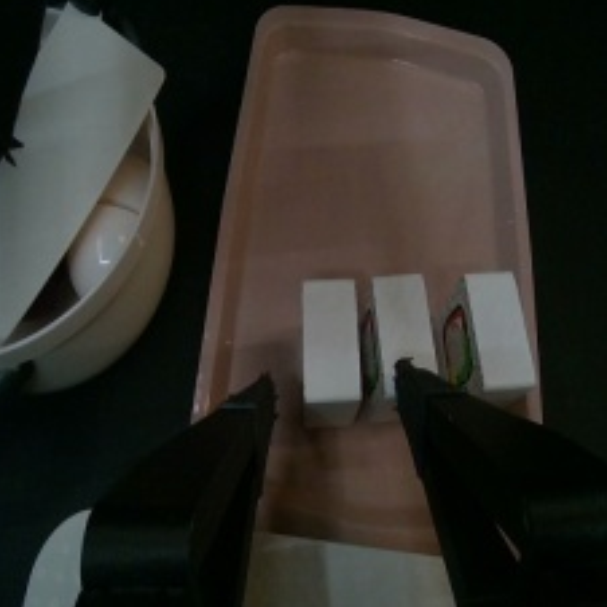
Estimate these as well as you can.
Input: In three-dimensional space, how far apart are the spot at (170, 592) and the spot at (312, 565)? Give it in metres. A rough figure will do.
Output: approximately 0.09 metres
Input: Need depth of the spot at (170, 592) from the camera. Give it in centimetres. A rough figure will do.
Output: approximately 7 centimetres
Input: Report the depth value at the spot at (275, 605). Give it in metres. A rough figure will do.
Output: approximately 0.14 metres
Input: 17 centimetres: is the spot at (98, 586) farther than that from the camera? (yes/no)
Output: no
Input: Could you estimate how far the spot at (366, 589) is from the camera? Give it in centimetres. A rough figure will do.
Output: approximately 14 centimetres
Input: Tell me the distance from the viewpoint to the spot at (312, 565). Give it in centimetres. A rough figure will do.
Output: approximately 15 centimetres
